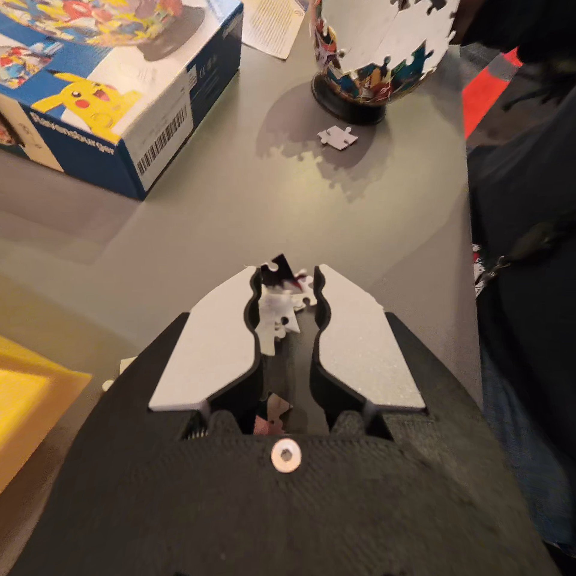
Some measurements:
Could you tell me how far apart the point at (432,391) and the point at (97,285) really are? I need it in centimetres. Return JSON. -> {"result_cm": 17.8}
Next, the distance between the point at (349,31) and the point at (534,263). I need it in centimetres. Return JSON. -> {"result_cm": 29.1}
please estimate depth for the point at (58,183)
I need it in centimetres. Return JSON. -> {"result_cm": 16.4}
